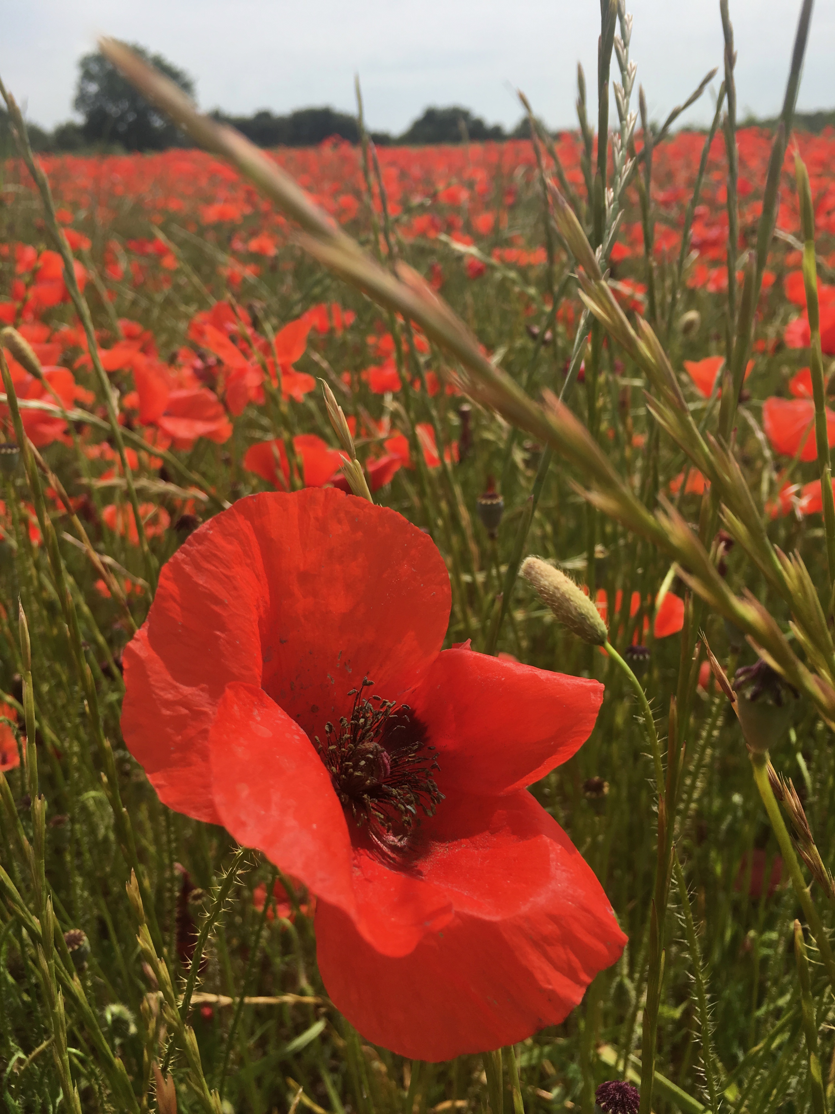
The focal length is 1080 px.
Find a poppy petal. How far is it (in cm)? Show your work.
Pixel: (279, 625)
Endpoints: (121, 725), (425, 535)
Size in pixels = √((425 − 121)² + (725 − 535)²) = 358 px
True size ≈ 5.0 cm
Distance = focal length × true size ÷ size in pixels = 1080 × 5.0 ÷ 358 = 15.1 cm
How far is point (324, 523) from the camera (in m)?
0.152
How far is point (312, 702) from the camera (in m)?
0.164
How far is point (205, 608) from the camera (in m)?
0.139
